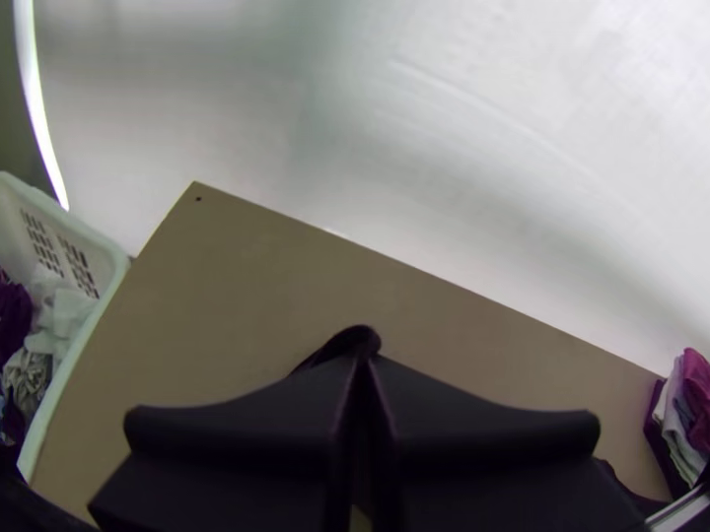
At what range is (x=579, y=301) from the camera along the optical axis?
0.492 meters

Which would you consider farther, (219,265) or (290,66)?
(219,265)

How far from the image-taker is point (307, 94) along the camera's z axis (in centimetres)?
33.6

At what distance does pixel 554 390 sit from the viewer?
0.400 meters

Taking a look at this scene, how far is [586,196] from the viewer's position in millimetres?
348

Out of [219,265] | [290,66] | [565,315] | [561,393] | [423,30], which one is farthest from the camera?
[565,315]

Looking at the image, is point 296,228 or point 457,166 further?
point 296,228

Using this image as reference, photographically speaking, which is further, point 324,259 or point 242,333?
point 324,259

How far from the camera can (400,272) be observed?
0.429 meters

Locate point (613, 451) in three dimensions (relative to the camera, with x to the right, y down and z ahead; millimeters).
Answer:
(419, 300, 368)

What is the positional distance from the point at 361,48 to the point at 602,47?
0.243 m

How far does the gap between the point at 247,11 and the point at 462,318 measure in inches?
17.37

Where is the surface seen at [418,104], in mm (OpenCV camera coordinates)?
(66, -168, 322)

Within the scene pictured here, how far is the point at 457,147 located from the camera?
35.1cm

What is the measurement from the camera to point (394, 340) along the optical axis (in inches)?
14.66

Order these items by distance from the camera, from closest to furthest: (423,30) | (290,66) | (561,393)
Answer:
(423,30) < (290,66) < (561,393)

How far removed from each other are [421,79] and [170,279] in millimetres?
333

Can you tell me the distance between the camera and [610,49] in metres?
0.208

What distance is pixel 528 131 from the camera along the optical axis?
312 mm

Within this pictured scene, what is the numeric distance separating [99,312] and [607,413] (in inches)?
28.53

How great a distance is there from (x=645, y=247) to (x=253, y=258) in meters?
0.550

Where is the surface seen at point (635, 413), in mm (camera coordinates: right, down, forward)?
(522, 272, 426)

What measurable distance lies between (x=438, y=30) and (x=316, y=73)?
5.25 inches
